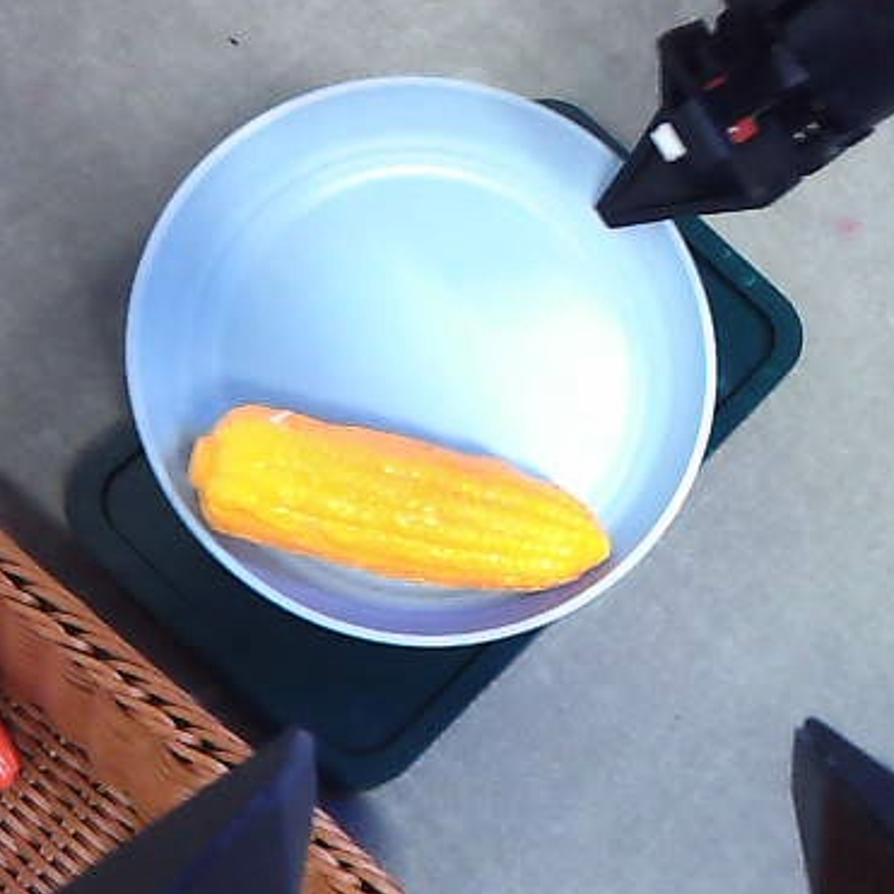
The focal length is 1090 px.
Question: My fingers need to get to the plate at pixel (471, 203). Left or right, up or down, forward or back, by how much each? Report lengths in cm.
Answer: left: 3.6 centimeters, up: 2.6 centimeters and forward: 34.8 centimeters

